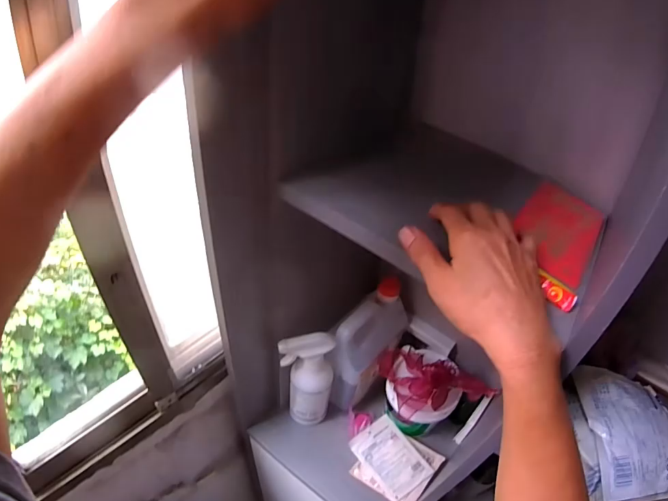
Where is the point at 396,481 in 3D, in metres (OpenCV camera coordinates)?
(0.112, 0.388, 0.626)

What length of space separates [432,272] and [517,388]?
4.13 inches

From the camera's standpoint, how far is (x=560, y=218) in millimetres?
397

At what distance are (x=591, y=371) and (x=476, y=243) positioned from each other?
0.231 meters

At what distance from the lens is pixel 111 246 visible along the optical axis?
13.82 inches

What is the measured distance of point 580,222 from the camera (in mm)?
398

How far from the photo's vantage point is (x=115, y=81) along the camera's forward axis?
0.156 metres

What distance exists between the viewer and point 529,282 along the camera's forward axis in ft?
0.940

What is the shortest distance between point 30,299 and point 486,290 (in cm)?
249.4

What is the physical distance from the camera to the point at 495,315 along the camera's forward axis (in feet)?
0.871

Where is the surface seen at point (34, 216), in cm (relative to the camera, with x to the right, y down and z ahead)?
(-14.1, -1.7, 16.1)

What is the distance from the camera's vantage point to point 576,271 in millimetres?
341

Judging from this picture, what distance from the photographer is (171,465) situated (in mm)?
613

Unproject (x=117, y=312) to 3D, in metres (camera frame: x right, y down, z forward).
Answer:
(-0.225, 0.065, 0.396)

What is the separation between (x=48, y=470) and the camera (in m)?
0.405

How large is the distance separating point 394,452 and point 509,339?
19.53 inches
